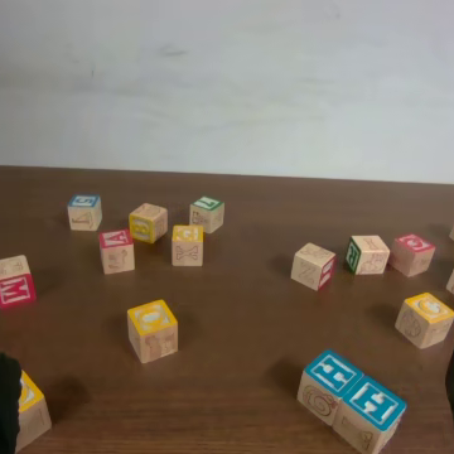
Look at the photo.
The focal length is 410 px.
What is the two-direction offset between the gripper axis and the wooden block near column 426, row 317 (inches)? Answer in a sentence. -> To center the wooden block near column 426, row 317 on the tool axis, the gripper moves 6.6 inches right and 5.5 inches down.
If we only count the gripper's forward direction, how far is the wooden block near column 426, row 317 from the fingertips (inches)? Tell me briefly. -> Roughly 7.7 inches.
